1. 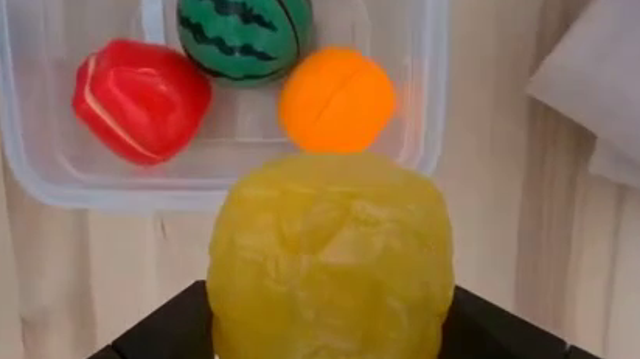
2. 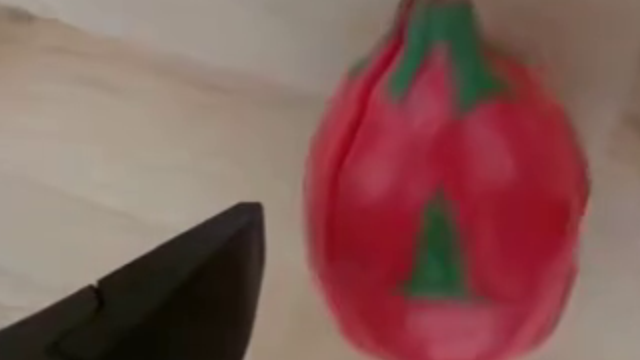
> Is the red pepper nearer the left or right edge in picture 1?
left
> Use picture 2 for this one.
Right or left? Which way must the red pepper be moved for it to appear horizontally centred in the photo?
left
